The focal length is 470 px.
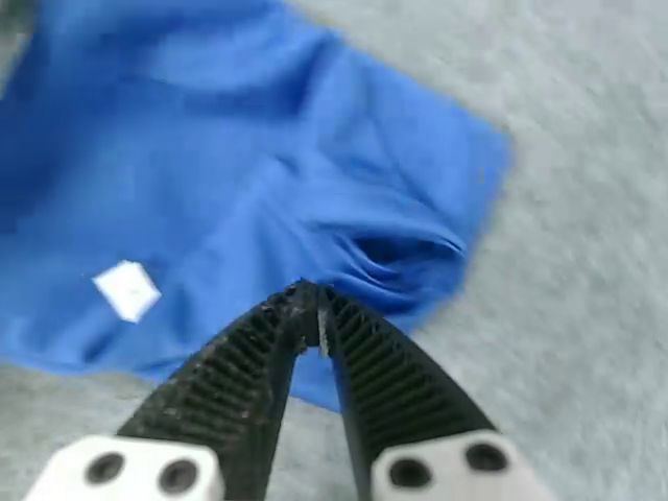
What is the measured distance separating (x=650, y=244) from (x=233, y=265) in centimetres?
20.0

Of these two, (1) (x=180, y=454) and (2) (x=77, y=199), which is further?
(2) (x=77, y=199)

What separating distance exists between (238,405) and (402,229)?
0.127m

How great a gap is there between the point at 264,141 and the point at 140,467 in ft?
0.484

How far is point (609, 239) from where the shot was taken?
22.7 centimetres

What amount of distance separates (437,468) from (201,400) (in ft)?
0.147

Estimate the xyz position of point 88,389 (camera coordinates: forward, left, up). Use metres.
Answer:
(0.201, 0.101, -0.062)

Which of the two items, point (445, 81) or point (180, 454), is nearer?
point (180, 454)

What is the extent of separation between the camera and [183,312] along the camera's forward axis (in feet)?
0.662

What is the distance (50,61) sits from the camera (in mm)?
183

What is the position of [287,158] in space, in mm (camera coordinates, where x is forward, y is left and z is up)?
(200, 17, 36)

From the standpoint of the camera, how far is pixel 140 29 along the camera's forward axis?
18.5cm

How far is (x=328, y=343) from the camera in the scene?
0.118 meters

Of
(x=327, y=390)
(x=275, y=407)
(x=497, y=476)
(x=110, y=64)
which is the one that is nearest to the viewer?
(x=497, y=476)

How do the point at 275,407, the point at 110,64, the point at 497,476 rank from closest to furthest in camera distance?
the point at 497,476 < the point at 275,407 < the point at 110,64

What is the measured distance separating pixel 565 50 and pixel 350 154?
10.7cm

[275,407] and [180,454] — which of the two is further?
[275,407]

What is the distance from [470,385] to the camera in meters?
0.226

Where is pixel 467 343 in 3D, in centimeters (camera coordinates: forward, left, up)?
(22.3, -6.5, -4.7)

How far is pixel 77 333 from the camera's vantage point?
0.197 metres

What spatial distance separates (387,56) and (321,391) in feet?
0.482

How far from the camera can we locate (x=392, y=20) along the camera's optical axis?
20.0cm

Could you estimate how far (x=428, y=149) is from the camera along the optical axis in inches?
8.12
